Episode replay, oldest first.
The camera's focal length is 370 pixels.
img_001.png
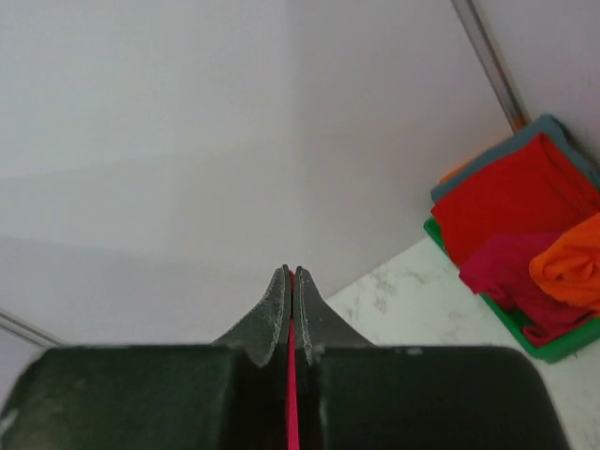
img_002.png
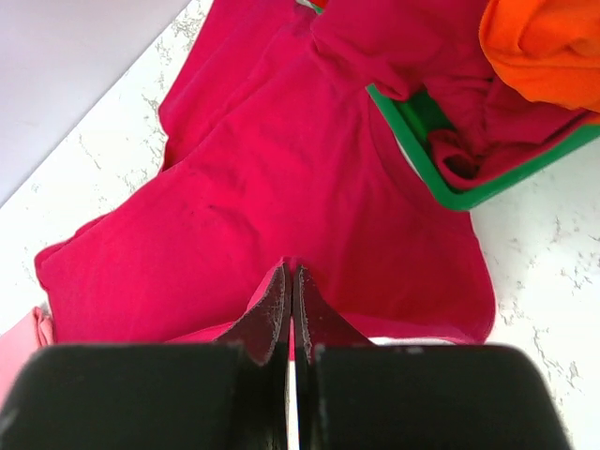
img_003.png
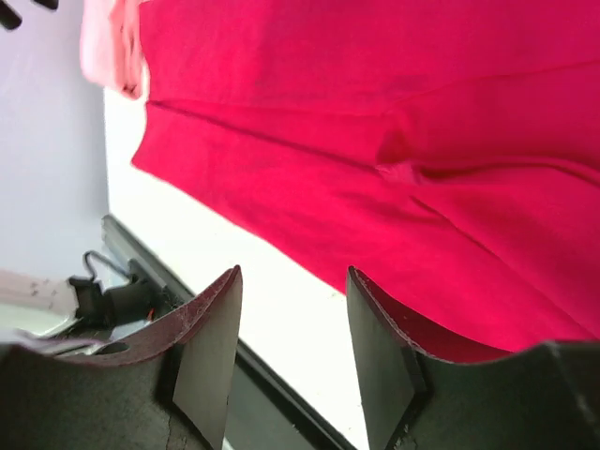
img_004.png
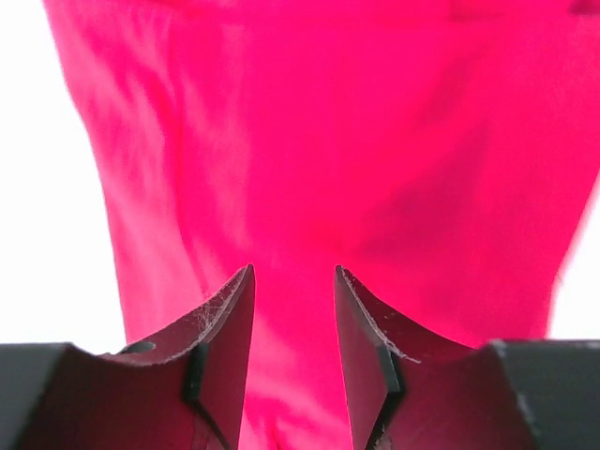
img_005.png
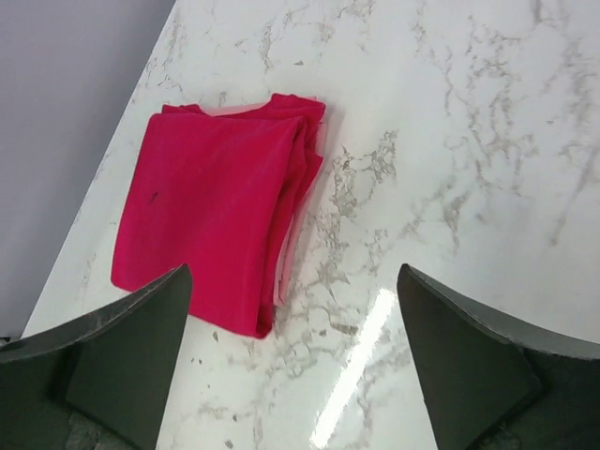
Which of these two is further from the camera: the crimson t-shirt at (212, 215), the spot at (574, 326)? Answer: the crimson t-shirt at (212, 215)
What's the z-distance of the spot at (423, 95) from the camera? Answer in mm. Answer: ~336 mm
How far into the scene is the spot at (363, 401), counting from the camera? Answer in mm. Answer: ~304 mm
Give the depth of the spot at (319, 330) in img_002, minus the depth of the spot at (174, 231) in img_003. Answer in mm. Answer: -415 mm
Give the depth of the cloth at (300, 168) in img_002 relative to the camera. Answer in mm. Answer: ~378 mm
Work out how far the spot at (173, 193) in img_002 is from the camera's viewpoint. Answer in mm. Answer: ~460 mm
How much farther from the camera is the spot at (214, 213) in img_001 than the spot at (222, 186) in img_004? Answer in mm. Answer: 596 mm
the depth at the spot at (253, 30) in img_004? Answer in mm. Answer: ~166 mm
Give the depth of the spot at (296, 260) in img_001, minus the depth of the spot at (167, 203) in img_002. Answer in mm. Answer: 399 mm
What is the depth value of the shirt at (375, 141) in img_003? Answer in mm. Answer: ~225 mm
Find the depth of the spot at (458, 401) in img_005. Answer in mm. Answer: ~96 mm
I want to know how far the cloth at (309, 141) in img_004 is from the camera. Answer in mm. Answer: ~166 mm
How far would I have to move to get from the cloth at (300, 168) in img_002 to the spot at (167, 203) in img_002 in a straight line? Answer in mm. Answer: ~194 mm
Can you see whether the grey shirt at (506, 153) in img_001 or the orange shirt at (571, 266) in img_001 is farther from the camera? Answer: the grey shirt
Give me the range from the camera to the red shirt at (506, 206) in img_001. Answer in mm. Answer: ~600 mm
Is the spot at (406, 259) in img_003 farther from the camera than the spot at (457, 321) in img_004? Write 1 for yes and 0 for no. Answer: 1
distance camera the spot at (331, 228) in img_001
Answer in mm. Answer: ~826 mm
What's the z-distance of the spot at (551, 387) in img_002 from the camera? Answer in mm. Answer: ~275 mm
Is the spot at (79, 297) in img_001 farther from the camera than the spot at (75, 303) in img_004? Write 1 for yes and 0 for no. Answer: 1
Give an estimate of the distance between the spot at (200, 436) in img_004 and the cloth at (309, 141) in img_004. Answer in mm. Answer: ~126 mm
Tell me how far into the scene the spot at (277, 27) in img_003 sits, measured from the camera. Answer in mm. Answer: ~282 mm
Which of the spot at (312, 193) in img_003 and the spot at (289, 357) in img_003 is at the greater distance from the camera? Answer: the spot at (289, 357) in img_003
